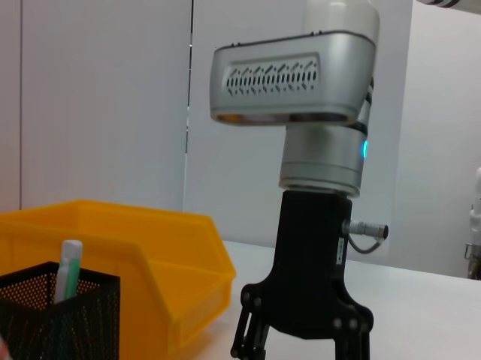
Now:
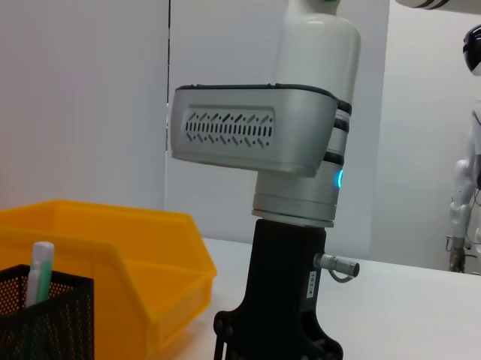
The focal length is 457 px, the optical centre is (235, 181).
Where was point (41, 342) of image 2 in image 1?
[70, 336]
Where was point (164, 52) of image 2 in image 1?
[186, 57]
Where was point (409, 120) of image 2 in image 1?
[429, 126]
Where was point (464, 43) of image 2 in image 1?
out of view
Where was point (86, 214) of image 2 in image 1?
[110, 214]
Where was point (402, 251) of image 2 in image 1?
[420, 258]
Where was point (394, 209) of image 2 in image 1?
[412, 216]
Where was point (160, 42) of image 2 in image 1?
[182, 46]
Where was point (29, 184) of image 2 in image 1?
[55, 183]
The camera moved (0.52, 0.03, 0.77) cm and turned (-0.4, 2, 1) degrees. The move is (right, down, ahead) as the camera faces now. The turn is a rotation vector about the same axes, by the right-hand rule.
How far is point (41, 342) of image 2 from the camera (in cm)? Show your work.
In image 1: (70, 336)
Lens distortion: small
Corrected for the turn = (70, 336) rotated by (0.4, -2, -1) degrees = (55, 338)
Shift in x = 55 − 41 = 14 px
Pixels from centre = 55 − 235 = -180 px
Depth = (focal length × move right − pixels from centre × move ahead) / shift = (457 × 0.52 − (-180) × 0.77) / 14 = (237.64 − (-138.6)) / 14 = 376.24 / 14 = 26.9 cm
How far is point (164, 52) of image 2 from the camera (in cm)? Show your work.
In image 1: (186, 57)
Lens distortion: small
Corrected for the turn = (186, 57) rotated by (0.4, -2, -1) degrees = (167, 54)
Shift in x = 167 − 164 = 3 px, too small to triangulate
Estimated depth ≈ 85.9 cm
